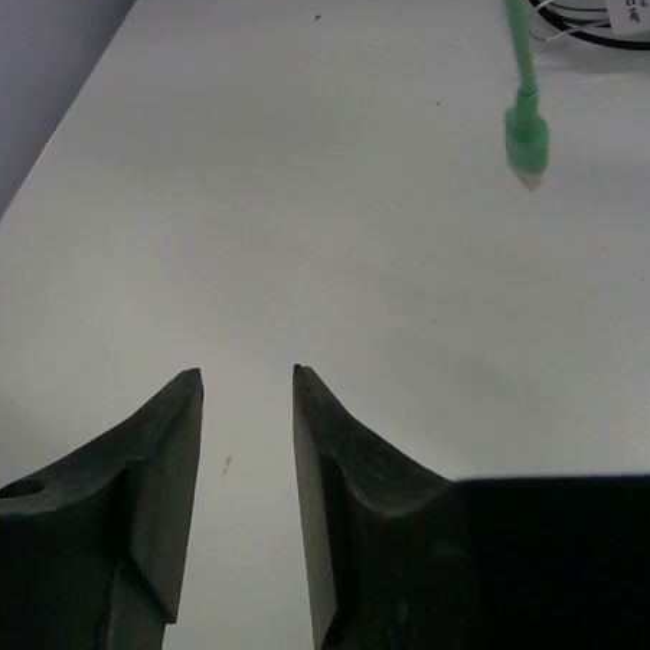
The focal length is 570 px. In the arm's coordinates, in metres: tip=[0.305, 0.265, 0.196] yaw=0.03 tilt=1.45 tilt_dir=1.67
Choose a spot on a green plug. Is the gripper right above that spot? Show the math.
Green plug: at (525, 127)
Where the gripper would land: (443, 504)
Error right in the picture ~ 0.087 m
Error up in the picture ~ 0.192 m
Picture right, in the arm's axes = (cos(yaw), sin(yaw)) = (cos(0.03), sin(0.03)) = (1.000, 0.030)
Picture up, in the arm's axes = (-sin(yaw), cos(yaw)) = (-0.030, 1.000)
Move = error right * picture right + error up * picture up = 0.087 * (1.000, 0.030) + 0.192 * (-0.030, 1.000) = (0.081, 0.195) m
New position = tip + move = (0.305, 0.265) + (0.081, 0.195) = (0.386, 0.460) m
Distance to move = sqrt(0.081**2 + 0.195**2) = 0.211 m
Lined up (within 0.02 m)? 0.211 >= 0.02, so no
